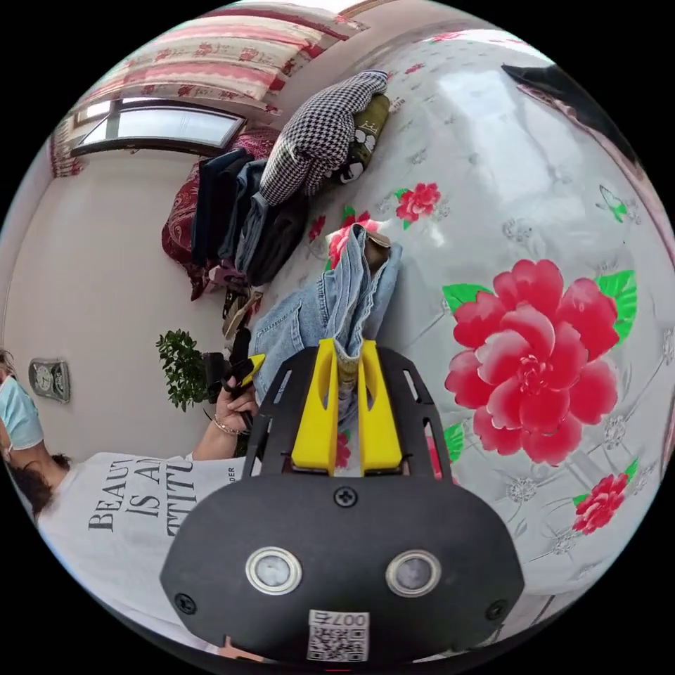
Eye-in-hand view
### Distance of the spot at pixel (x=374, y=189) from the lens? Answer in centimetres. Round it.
Approximately 31 centimetres.

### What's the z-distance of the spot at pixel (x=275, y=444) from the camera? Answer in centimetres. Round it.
Maybe 6 centimetres.

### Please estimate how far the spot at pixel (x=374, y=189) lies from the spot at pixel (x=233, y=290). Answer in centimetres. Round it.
It's about 101 centimetres.

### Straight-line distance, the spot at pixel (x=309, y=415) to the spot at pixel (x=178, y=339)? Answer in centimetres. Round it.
Estimated: 97 centimetres.

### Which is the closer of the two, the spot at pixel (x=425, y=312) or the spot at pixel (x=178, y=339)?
Closer: the spot at pixel (x=425, y=312)

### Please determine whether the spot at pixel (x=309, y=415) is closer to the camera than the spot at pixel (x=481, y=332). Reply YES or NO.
YES

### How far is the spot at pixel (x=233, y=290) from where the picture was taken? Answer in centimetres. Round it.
It's about 105 centimetres away.

